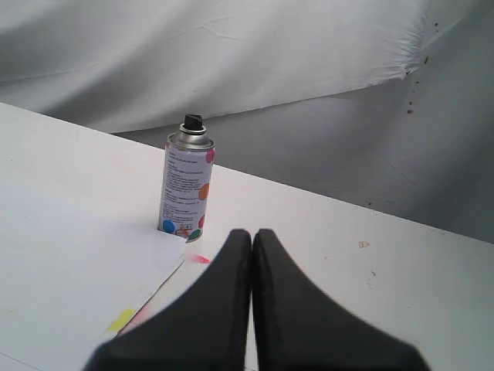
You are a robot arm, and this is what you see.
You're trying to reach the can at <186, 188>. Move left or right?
left

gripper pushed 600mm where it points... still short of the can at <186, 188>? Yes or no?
no

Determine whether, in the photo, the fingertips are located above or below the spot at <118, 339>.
above

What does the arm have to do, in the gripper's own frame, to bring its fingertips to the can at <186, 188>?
left: 70mm, down: 106mm, forward: 323mm

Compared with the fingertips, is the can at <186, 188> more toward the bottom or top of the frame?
top

